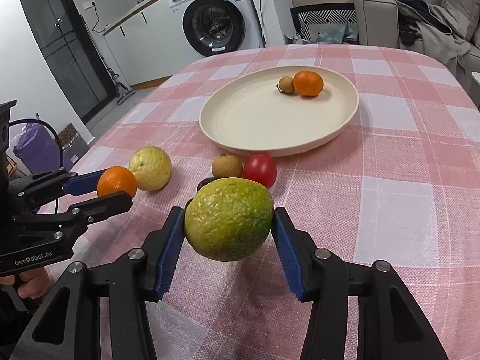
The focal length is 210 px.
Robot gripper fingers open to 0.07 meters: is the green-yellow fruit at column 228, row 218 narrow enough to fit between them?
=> yes
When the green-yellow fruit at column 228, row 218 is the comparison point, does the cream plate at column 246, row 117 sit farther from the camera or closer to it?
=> farther
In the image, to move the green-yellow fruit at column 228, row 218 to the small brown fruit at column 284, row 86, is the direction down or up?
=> up
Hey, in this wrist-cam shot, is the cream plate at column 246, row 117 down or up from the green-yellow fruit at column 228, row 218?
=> up
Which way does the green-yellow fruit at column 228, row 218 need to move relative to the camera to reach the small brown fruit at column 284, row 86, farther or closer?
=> farther
